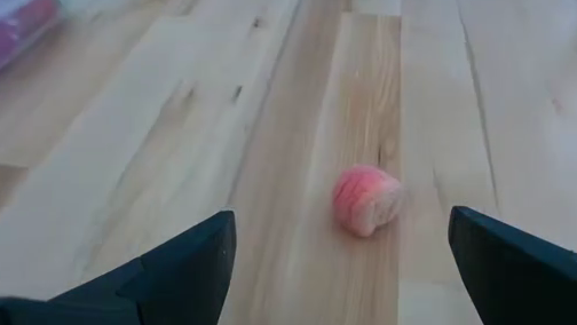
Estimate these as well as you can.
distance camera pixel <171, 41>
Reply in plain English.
Relative to the camera, pixel <171, 41> sits at a depth of 25.4 centimetres.
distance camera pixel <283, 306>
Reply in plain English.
Relative to the camera, pixel <283, 306> sits at a depth of 13.8 centimetres.
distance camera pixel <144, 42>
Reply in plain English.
Relative to the camera, pixel <144, 42> sits at a depth of 25.5 centimetres.
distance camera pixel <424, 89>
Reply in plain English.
Relative to the camera, pixel <424, 89> sits at a depth of 21.5 centimetres.
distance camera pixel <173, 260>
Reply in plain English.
Relative to the camera, pixel <173, 260> sits at a depth of 7.5 centimetres.
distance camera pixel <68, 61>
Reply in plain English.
Relative to the camera, pixel <68, 61> sits at a depth of 24.3 centimetres.
